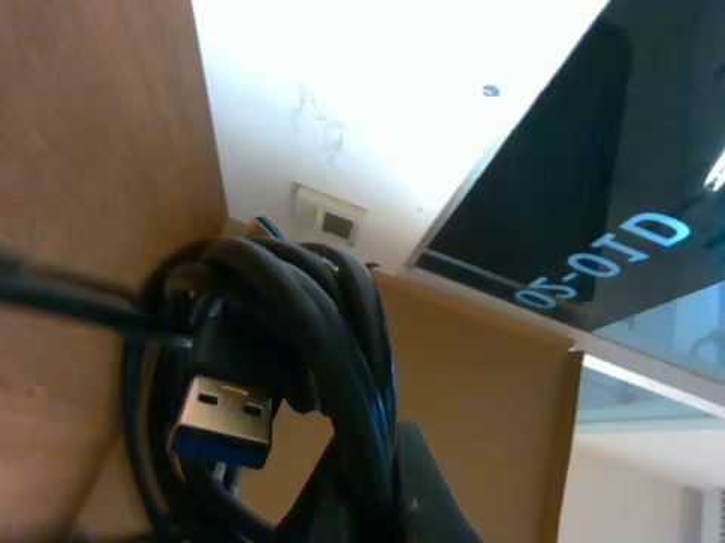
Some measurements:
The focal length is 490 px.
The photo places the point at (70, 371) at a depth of 59 cm.
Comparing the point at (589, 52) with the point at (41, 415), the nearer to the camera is the point at (589, 52).
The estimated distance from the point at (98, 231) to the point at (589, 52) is 53 cm.
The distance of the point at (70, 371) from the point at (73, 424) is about 10 cm.
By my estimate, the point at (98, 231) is 53 cm from the camera.
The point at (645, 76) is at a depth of 47 cm.
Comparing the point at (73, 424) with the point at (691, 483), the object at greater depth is the point at (691, 483).
